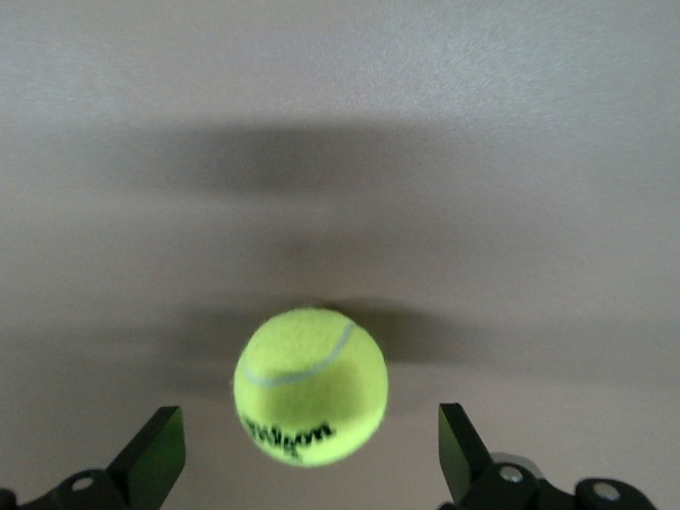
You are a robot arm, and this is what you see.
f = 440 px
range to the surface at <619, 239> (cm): 19.3
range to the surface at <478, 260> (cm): 20.3
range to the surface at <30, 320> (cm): 24.0
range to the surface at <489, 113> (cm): 18.3
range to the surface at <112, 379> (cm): 24.6
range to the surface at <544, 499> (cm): 9.9
